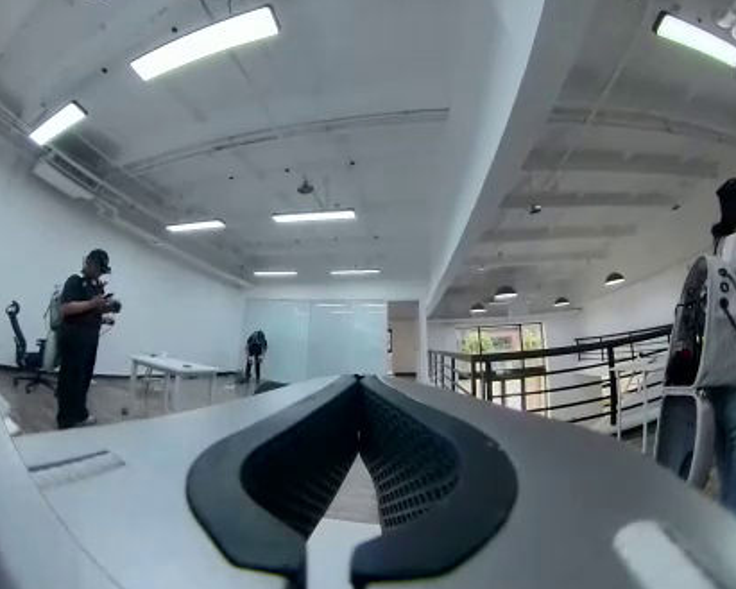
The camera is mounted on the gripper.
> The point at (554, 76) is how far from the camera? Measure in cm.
Depth: 78.9 cm.
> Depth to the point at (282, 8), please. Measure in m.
1.262 m or so.
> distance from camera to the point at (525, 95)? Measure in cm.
That's 92.0 cm.
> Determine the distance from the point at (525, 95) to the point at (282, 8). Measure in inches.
Roughly 73.1 in in a straight line.
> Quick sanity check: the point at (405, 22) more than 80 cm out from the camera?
yes
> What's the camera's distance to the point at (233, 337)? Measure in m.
6.329 m.
